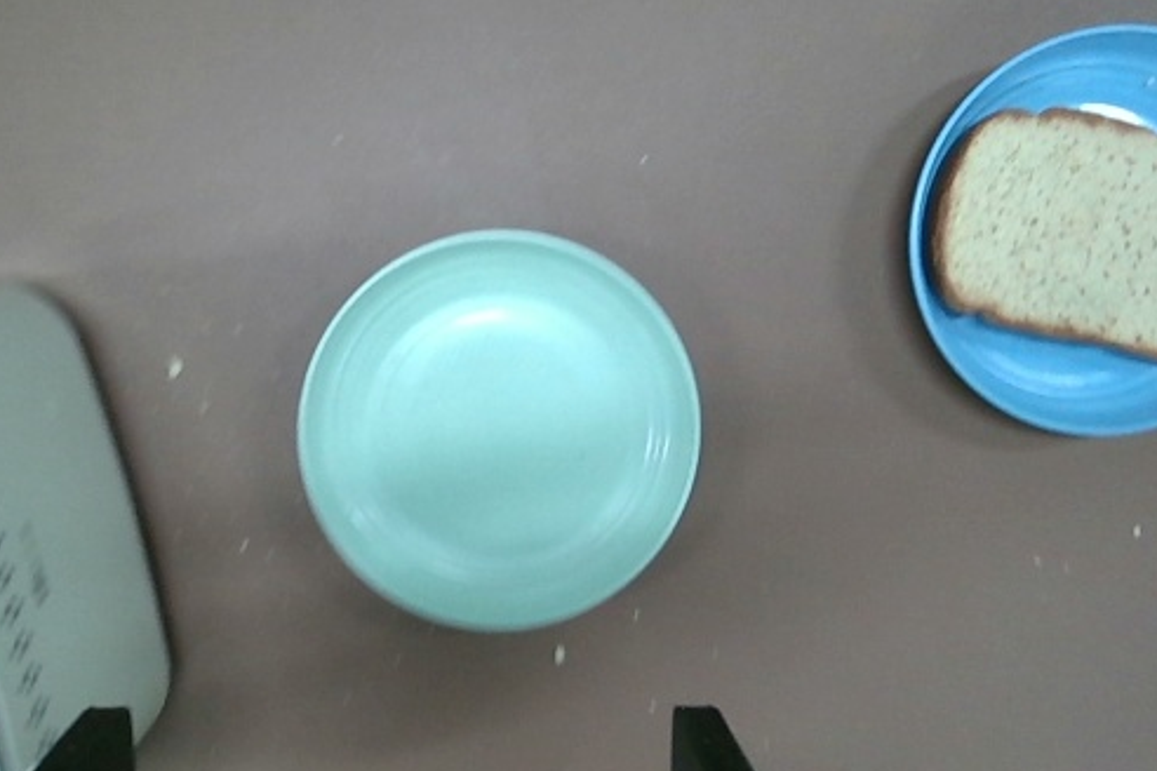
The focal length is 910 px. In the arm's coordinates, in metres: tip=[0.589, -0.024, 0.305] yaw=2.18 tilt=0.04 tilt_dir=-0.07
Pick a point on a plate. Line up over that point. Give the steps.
Plate: at (499, 407)
Where the gripper would land: (458, 432)
Error right in the picture ≈ 0.022 m
Error up in the picture ≈ 0.012 m
Picture right, in the arm's axes = (cos(yaw), sin(yaw)) = (cos(2.18), sin(2.18)) = (-0.572, 0.820)
Picture up, in the arm's axes = (-sin(yaw), cos(yaw)) = (-0.820, -0.572)
Move = error right × picture right + error up × picture up = 0.022 × (-0.572, 0.820) + 0.012 × (-0.820, -0.572) = (-0.022, 0.011) m
New position = tip + move = (0.589, -0.024) + (-0.022, 0.011) = (0.567, -0.013) m
Length of the move = √((-0.022)² + 0.011²) = 0.025 m
Lined up before the move (within 0.02 m)? 0.025 ≥ 0.02, so no
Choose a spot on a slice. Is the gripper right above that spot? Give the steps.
Slice: at (1071, 229)
Where the gripper would land: (458, 432)
Error right in the picture ≈ 0.301 m
Error up in the picture ≈ 0.097 m
Picture right, in the arm's axes = (cos(yaw), sin(yaw)) = (cos(2.18), sin(2.18)) = (-0.572, 0.820)
Picture up, in the arm's axes = (-sin(yaw), cos(yaw)) = (-0.820, -0.572)
Move = error right × picture right + error up × picture up = 0.301 × (-0.572, 0.820) + 0.097 × (-0.820, -0.572) = (-0.252, 0.191) m
New position = tip + move = (0.589, -0.024) + (-0.252, 0.191) = (0.337, 0.167) m
Length of the move = √((-0.252)² + 0.191²) = 0.316 m
Lined up (within 0.02 m)? 0.316 ≥ 0.02, so no
